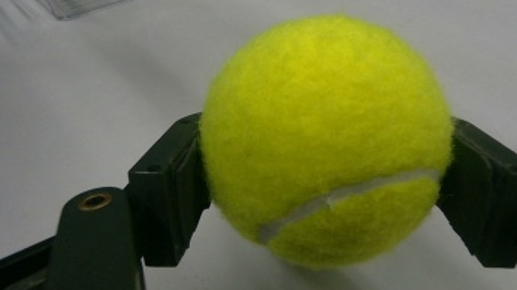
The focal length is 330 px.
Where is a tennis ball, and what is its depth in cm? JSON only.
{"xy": [326, 127], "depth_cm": 5.5}
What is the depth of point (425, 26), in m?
0.284
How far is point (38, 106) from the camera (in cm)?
19.4
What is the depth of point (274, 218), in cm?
6.1
